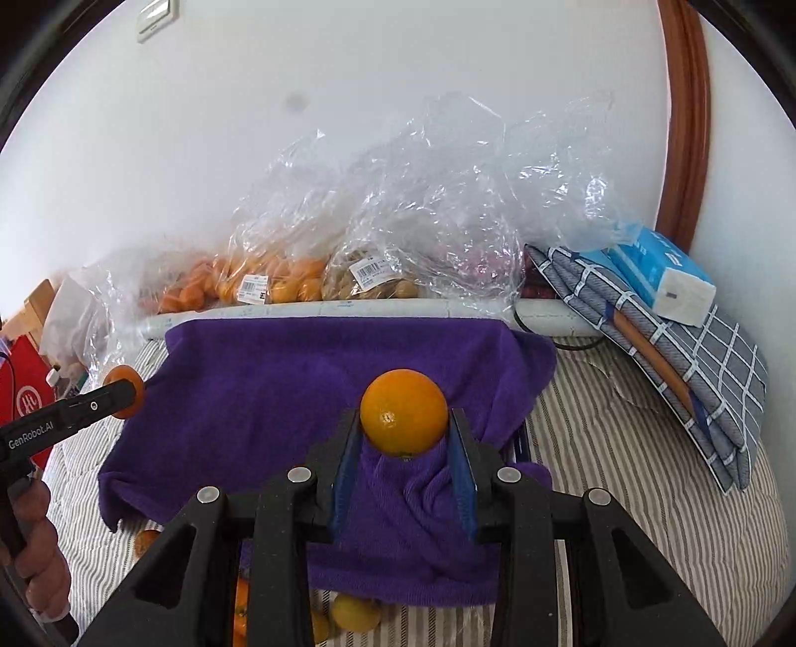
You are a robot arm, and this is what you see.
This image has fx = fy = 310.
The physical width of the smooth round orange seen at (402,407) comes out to 0.033 m.
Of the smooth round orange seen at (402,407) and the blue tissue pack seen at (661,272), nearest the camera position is the smooth round orange.
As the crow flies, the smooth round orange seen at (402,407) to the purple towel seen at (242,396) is 0.206 m.
